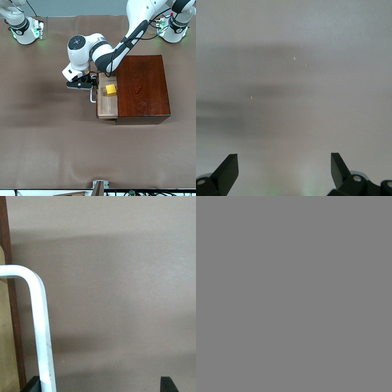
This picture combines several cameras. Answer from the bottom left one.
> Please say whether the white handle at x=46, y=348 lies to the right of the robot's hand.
no
